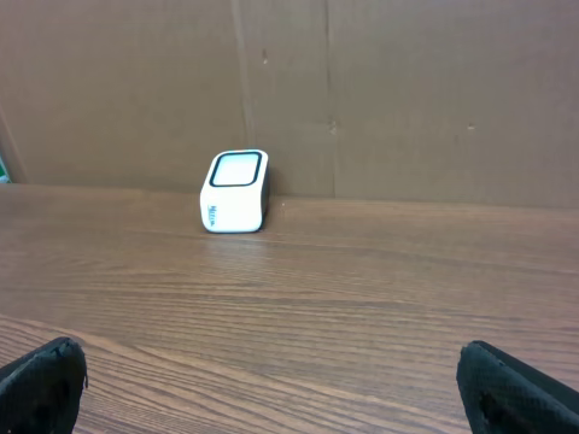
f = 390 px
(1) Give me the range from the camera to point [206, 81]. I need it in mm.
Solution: 645 millimeters.
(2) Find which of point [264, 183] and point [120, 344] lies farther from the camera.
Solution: Point [264, 183].
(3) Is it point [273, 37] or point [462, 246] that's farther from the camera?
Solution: Point [273, 37].
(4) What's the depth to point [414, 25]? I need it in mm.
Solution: 511 millimeters.
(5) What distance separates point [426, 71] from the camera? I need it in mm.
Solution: 529 millimeters.
